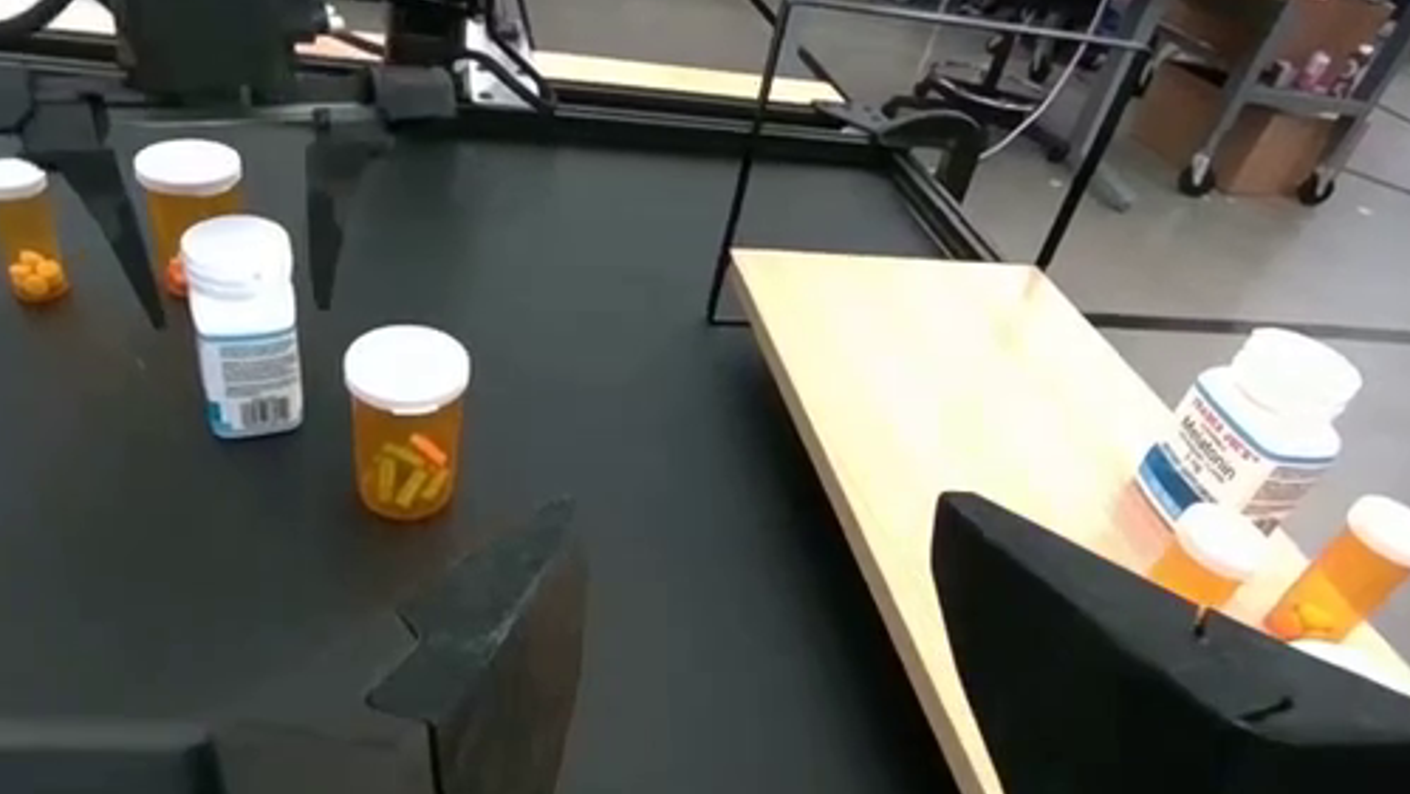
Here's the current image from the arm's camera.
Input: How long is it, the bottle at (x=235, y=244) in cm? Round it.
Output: 9 centimeters.
